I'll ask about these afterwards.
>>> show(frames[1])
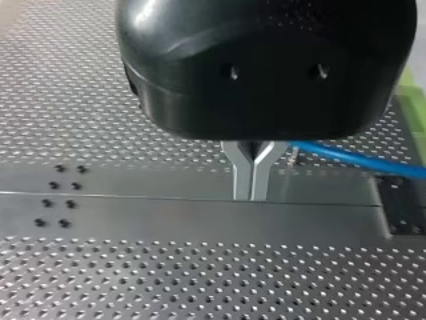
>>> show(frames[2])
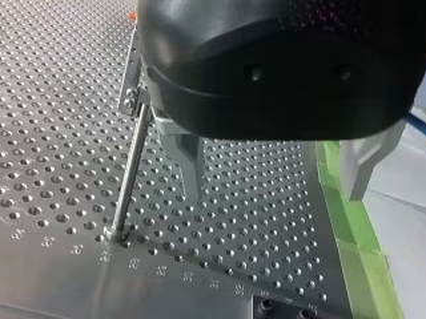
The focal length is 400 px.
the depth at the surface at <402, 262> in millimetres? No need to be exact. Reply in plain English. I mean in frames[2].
I'd estimate 388 millimeters.
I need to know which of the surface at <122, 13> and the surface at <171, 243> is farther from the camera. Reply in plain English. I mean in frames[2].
It would be the surface at <122, 13>.
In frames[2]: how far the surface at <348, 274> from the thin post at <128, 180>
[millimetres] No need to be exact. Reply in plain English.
It comes to 209 millimeters.
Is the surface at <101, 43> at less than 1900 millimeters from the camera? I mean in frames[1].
Yes
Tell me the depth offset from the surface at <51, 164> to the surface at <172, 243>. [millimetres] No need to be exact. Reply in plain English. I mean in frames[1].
That's about -78 millimeters.
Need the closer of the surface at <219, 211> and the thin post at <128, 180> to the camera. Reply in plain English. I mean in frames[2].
It's the thin post at <128, 180>.
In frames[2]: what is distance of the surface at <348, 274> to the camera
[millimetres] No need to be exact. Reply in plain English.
Depth: 348 millimeters.
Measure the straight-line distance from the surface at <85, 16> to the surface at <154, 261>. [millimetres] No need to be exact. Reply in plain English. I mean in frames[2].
Approximately 497 millimeters.
